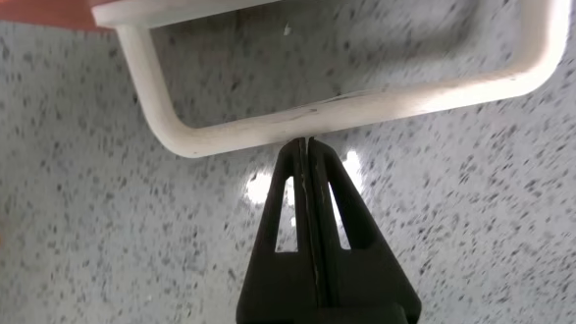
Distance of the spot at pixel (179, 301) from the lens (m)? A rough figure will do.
0.19 m.
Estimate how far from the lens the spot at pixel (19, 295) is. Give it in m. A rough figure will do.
0.18 m.
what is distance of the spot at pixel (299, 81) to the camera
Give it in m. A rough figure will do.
0.15 m.
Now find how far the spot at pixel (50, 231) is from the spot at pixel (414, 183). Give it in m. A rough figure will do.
0.20 m.
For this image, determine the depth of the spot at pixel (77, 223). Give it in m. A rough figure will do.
0.17 m.
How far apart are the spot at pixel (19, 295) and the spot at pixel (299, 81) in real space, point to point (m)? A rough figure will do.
0.20 m.
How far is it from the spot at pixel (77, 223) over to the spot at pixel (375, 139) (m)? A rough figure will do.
0.17 m.
